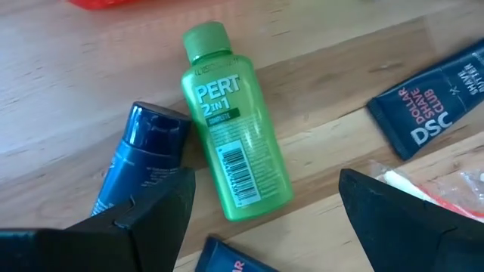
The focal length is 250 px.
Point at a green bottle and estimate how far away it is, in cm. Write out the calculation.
Location: (235, 136)
Edge pixels: (200, 24), (263, 213)
Apparent size = sqrt((263 - 200)^2 + (213 - 24)^2) = 199 px
Actual size: about 9.4 cm
Depth = focal length * actual size / apparent size = 250 * 9.4 / 199 = 11.8 cm
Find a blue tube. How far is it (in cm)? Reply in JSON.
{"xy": [140, 154], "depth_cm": 10.7}
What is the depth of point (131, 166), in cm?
10.7
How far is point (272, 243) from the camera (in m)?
0.143
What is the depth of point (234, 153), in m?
0.115
